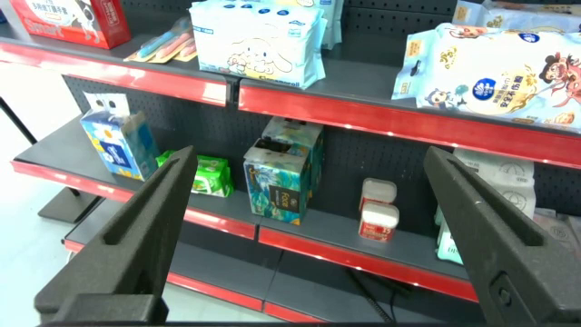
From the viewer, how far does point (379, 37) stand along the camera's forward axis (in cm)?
63.3

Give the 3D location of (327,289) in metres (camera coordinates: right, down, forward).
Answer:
(0.122, 0.392, 0.989)

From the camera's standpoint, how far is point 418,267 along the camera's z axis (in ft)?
2.246

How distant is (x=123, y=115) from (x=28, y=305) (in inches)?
32.21

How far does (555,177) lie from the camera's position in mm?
736

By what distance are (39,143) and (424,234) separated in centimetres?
118.1

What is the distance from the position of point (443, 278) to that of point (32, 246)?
1.459 m

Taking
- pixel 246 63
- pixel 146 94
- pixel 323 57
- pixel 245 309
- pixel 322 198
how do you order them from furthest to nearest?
pixel 245 309, pixel 146 94, pixel 322 198, pixel 323 57, pixel 246 63

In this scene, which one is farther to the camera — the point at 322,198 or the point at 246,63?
the point at 322,198

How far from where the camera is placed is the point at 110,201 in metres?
1.178

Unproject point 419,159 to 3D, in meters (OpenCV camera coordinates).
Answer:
(0.356, -0.032, 0.817)

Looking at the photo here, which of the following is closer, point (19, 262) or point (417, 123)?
point (417, 123)

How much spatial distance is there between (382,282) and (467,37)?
2.764ft

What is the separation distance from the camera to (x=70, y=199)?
1291mm

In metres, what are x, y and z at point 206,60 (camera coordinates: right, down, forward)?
(-0.142, -0.188, 0.502)

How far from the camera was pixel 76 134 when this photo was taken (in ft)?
3.187

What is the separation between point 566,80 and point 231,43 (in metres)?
0.453

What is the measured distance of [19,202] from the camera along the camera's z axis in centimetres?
131.7

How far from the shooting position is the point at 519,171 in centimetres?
66.5

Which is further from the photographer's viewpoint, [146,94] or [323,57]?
[146,94]

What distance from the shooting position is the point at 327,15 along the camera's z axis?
545 mm

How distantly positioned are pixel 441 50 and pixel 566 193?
660 millimetres

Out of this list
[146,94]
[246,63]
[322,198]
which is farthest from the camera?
[146,94]
